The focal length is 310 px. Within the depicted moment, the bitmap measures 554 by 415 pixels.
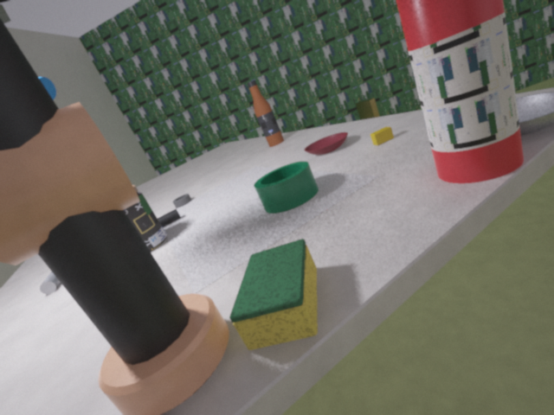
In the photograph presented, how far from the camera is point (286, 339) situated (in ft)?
0.788

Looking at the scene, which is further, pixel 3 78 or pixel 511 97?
pixel 511 97

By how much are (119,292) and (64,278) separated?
0.037 metres

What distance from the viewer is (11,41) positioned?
0.619 feet

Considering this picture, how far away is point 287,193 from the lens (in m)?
0.483

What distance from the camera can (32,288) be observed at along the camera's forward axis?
2.286ft

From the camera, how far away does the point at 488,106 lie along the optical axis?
30.8cm

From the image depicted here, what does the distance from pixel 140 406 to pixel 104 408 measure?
6.6 cm

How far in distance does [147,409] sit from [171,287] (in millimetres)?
87

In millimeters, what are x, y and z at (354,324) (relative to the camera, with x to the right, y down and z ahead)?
(61, 93, 244)

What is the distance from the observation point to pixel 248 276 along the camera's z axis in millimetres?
284

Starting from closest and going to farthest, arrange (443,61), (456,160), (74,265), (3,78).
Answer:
(3,78) → (74,265) → (443,61) → (456,160)

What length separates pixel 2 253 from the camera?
185 millimetres

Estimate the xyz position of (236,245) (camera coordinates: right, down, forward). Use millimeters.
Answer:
(-59, 55, 453)

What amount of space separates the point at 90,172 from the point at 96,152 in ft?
0.043

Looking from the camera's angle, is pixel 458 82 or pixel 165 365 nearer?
pixel 165 365

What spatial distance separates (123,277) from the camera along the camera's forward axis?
21.9 cm

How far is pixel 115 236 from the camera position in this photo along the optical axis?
0.217 m

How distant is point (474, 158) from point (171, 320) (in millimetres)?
340

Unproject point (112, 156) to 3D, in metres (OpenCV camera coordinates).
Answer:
(-0.106, -0.033, 0.199)

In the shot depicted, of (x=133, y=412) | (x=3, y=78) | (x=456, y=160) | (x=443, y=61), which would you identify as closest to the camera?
(x=3, y=78)

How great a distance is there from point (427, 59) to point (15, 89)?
0.344m
